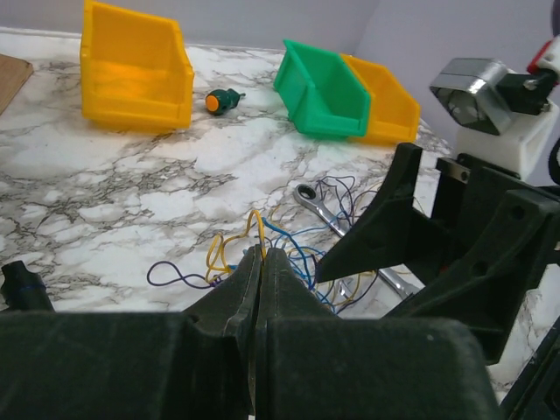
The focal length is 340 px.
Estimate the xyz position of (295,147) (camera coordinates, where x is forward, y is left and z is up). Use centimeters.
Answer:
(53.6, -2.0, 10.4)

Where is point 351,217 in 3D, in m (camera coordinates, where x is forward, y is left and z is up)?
(0.475, -0.095, -0.004)

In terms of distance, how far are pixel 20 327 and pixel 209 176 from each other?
1.327ft

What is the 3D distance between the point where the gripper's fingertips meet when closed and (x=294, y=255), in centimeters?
24.7

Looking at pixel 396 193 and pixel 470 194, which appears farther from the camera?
pixel 396 193

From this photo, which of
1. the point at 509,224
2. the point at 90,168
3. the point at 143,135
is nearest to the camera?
the point at 509,224

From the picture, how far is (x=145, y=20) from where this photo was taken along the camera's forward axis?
472mm

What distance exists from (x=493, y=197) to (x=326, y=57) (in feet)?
1.699

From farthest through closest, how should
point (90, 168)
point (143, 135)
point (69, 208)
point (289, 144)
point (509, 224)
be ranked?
point (289, 144) > point (143, 135) > point (90, 168) > point (69, 208) > point (509, 224)

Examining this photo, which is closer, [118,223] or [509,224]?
[509,224]

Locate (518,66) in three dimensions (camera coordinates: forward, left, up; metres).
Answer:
(0.658, -0.458, 0.287)

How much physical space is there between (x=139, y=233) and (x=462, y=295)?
28.7 cm

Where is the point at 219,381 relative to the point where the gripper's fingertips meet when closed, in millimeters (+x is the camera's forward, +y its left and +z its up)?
(-94, 4, -8)

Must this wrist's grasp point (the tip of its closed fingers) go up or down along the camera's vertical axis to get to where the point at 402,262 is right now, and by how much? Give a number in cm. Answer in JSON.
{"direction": "down", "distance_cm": 2.1}

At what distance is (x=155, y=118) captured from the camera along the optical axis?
0.411 meters

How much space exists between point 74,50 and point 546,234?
59.6cm

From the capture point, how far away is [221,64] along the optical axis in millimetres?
625

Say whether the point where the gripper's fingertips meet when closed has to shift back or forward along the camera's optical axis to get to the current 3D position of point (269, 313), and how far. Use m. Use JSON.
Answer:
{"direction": "back", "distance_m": 0.071}

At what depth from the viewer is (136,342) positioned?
0.104 feet

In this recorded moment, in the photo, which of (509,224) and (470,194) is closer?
(509,224)

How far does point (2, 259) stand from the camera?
278 mm

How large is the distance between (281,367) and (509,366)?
1.616 ft

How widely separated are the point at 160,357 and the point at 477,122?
22.2 centimetres

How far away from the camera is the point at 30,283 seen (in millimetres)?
253

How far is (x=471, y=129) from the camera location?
21.8 centimetres

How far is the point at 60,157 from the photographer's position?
0.364 m

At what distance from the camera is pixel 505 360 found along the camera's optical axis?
409mm
